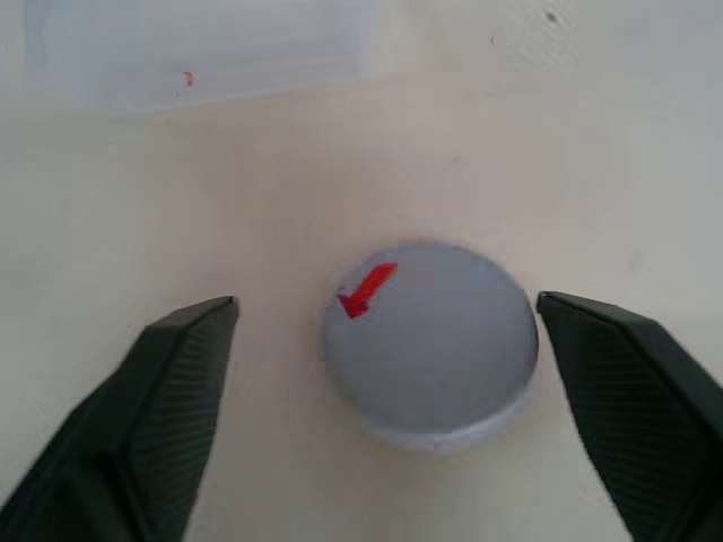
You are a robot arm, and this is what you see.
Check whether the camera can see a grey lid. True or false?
true

